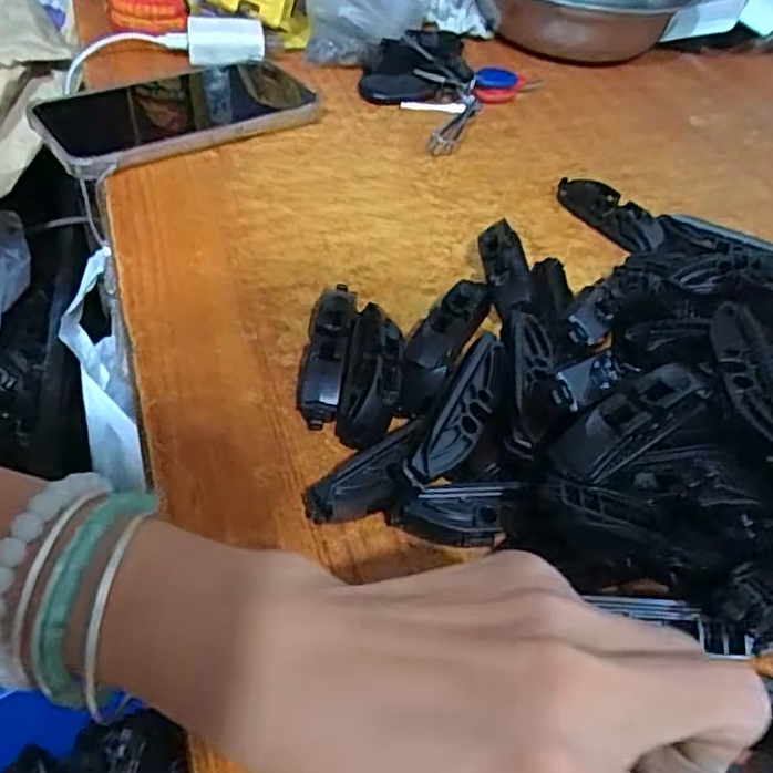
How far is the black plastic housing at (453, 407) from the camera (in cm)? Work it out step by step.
Edge pixels: (496, 336), (414, 487)
True span ≈ 6.4 cm
Span in pixels = √((496 - 414)² + (487 - 336)²) = 172 px
Focal length ≈ 720 px
Depth = focal length × true span / span in pixels = 720 × 6.4 / 172 = 26.8 cm
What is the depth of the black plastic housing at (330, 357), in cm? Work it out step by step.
Edge pixels: (339, 284), (310, 429)
True span ≈ 6.5 cm
Span in pixels = √((339 - 310)² + (429 - 284)²) = 148 px
Depth = focal length × true span / span in pixels = 720 × 6.5 / 148 = 31.6 cm
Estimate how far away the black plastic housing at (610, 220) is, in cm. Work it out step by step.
Edge pixels: (560, 180), (658, 246)
True span ≈ 6.9 cm
Span in pixels = √((658 - 560)² + (246 - 180)²) = 118 px
Depth = focal length × true span / span in pixels = 720 × 6.9 / 118 = 42.1 cm
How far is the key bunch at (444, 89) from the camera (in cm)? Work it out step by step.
Edge pixels: (358, 83), (527, 88)
True span ≈ 12.2 cm
Span in pixels = √((527 - 358)² + (88 - 83)²) = 169 px
Depth = focal length × true span / span in pixels = 720 × 12.2 / 169 = 52.0 cm
